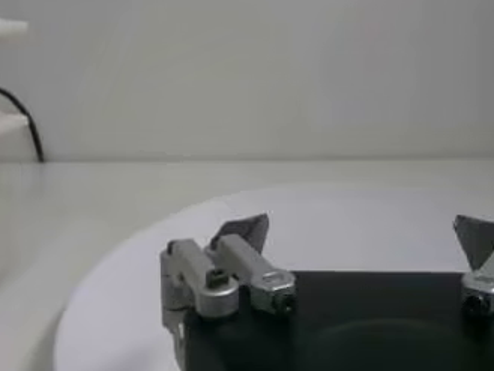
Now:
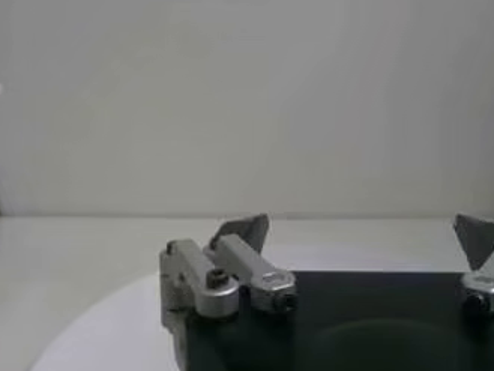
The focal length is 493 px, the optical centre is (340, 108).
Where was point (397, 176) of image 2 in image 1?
[428, 114]
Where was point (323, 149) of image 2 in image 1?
[352, 88]
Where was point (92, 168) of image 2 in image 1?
[126, 113]
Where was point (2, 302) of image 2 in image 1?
[50, 236]
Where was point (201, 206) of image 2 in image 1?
[234, 148]
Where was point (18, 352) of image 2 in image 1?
[67, 279]
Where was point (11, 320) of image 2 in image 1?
[59, 252]
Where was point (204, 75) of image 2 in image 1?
[230, 17]
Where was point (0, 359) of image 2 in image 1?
[51, 285]
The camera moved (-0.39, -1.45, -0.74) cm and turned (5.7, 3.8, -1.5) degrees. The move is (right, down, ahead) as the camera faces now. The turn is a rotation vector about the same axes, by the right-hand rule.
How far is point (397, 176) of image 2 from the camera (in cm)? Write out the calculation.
Same point in image 1: (428, 114)
Lens distortion: small
Without the rotation = (428, 114) rotated by (-5.7, -3.8, 1.5) degrees = (394, 165)
Parallax in y = 165 − 176 = -11 px
Pixels from centre = 165 − 108 = 57 px
Depth = (focal length × move down − pixels from centre × move ahead) / parallax = (493 × (-1.45) − 57 × (-0.74)) / (-11) = (-714.85 − (-42.18)) / (-11) = -672.67 / (-11) = 61.2 cm
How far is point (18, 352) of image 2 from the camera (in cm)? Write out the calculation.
Same point in image 1: (67, 279)
Lens distortion: small
Without the rotation = (67, 279) rotated by (-5.7, -3.8, 1.5) degrees = (4, 336)
Parallax in y = 336 − 352 = -16 px
Pixels from centre = 336 − 108 = 228 px
Depth = (focal length × move down − pixels from centre × move ahead) / parallax = (493 × (-1.45) − 228 × (-0.74)) / (-16) = (-714.85 − (-168.72)) / (-16) = -546.13 / (-16) = 34.1 cm
